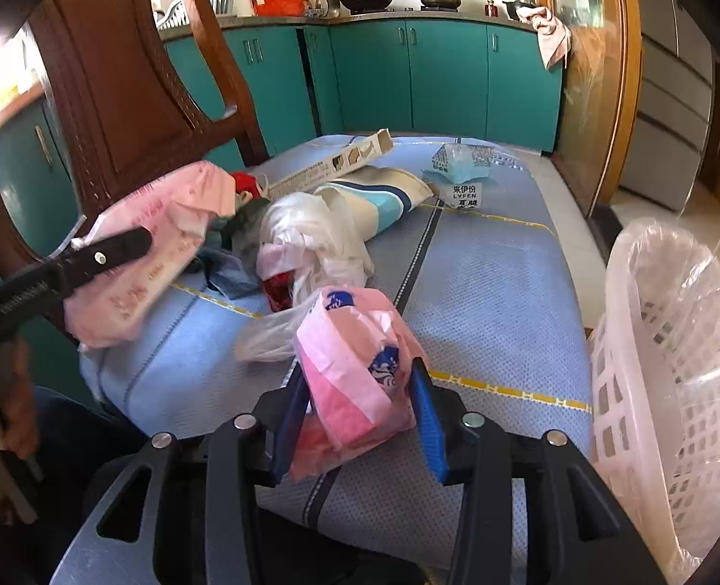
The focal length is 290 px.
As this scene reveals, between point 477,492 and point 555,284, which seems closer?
point 477,492

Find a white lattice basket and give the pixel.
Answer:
[646, 364]

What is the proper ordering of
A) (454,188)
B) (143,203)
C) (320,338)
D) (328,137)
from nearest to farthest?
(320,338) < (143,203) < (454,188) < (328,137)

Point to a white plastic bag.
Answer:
[313, 228]

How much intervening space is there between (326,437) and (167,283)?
0.367 feet

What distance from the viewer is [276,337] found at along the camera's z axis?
0.478 feet

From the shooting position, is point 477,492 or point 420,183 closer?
point 477,492

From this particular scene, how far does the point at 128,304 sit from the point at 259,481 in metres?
0.11

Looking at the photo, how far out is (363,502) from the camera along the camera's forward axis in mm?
103

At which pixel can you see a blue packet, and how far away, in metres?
[463,162], 0.206 metres

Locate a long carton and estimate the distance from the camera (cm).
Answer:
(336, 162), 22.0 cm

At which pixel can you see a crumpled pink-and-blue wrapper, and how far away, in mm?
(355, 359), 93 mm

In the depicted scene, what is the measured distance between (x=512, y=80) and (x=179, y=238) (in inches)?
63.41

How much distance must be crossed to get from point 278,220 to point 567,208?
48.76 inches

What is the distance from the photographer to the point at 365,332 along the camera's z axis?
10.1cm

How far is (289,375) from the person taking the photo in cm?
15.2

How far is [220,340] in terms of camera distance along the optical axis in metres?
0.17

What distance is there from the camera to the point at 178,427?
13.5 centimetres

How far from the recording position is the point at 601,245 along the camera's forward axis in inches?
29.88

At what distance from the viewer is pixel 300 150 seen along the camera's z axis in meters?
0.39

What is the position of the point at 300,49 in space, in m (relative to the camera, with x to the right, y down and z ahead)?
(-0.256, -1.051, 0.903)

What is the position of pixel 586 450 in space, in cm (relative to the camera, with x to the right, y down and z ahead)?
(11.3, 7.9, 9.4)
